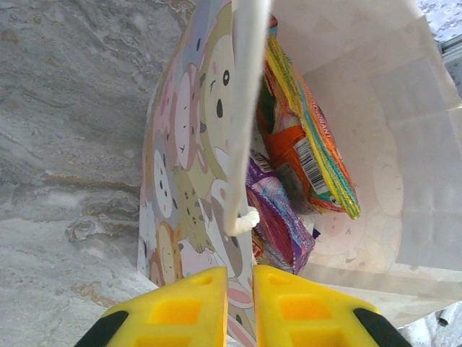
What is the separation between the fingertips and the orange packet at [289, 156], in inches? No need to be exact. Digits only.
5

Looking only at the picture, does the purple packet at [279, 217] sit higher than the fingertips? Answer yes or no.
Yes

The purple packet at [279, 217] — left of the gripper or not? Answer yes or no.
No

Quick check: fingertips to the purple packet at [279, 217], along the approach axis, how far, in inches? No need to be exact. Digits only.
4

